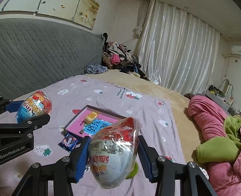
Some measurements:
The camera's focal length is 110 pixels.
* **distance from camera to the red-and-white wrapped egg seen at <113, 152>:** 8.1cm
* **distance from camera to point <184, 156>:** 42.4cm
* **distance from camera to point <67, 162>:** 6.1cm
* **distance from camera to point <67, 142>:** 34.4cm
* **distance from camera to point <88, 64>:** 142.2cm
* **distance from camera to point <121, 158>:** 8.0cm
